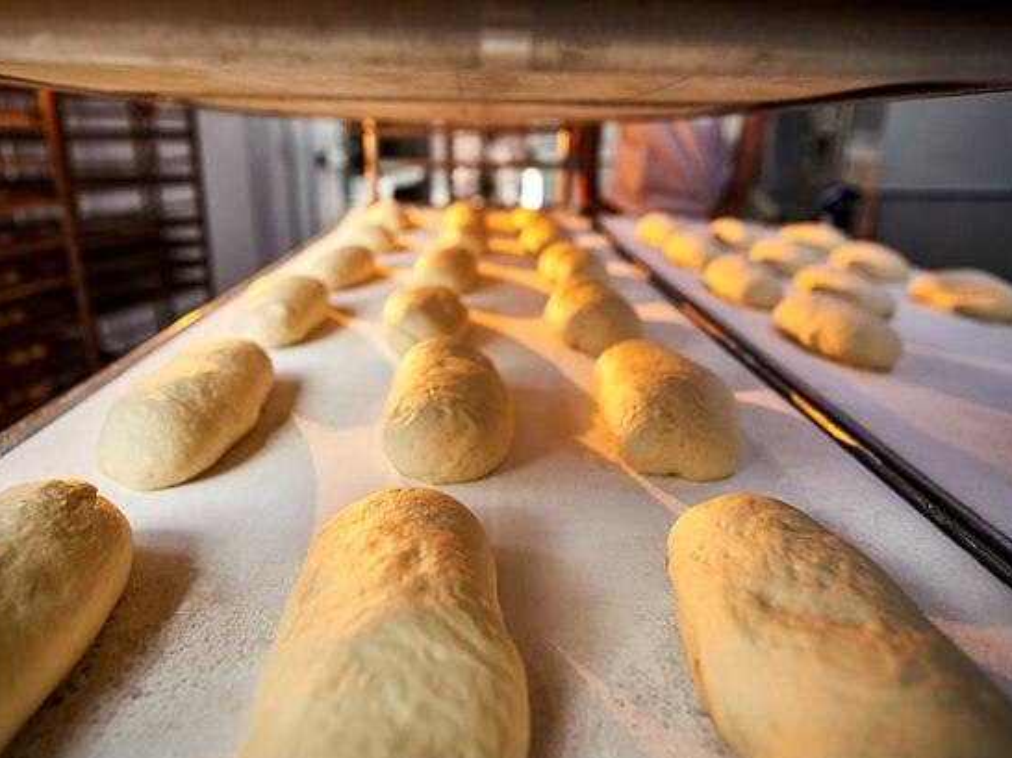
- Which is nearer in depth, the surface at (306, 36) or the raw bread dough @ (184, 414)?
- The surface at (306, 36).
- Which one is closer up, the surface at (180, 658) or the surface at (584, 45)?
- The surface at (584, 45).
- How much distance separates the camera from the surface at (642, 647)?
- 19.4 inches.
- How far is the raw bread dough @ (184, 414) away from the surface at (306, 36)?
- 16.1 inches.
- So how far is the surface at (642, 647) from the surface at (584, 45)?
- 13.8 inches.
